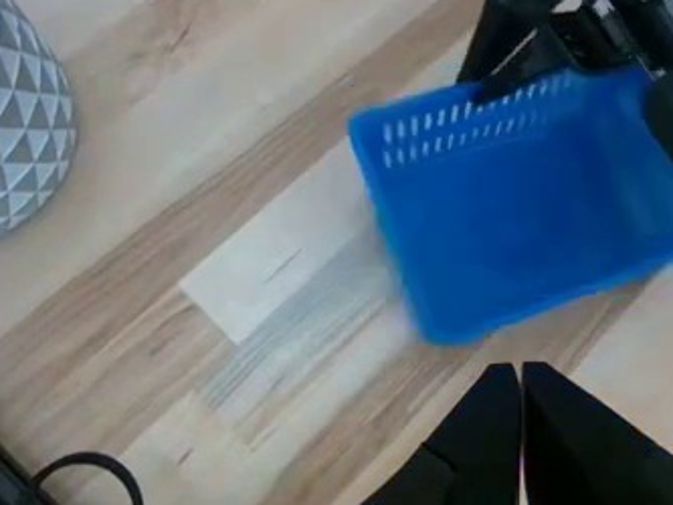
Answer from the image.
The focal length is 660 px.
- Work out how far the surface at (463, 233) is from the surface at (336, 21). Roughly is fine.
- Best guess: 6 inches.
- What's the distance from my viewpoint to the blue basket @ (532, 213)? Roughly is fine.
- It's 14 inches away.
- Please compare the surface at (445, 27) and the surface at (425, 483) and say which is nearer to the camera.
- The surface at (425, 483) is in front.
